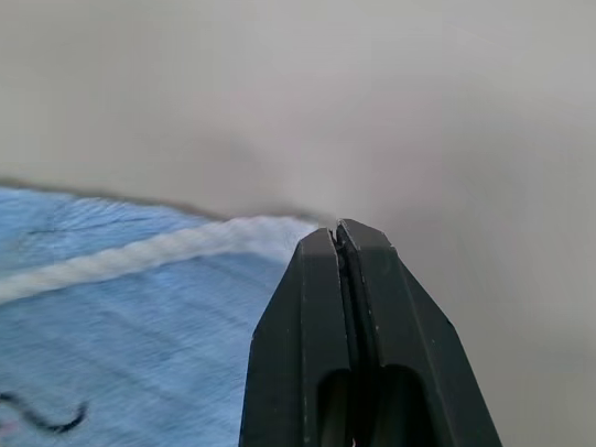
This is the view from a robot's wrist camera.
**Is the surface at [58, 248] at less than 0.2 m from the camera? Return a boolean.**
True

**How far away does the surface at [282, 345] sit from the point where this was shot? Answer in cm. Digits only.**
6.3

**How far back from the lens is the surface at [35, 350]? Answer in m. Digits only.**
0.125

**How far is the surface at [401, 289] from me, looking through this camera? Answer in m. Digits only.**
0.069

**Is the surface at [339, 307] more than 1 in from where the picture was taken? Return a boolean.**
True

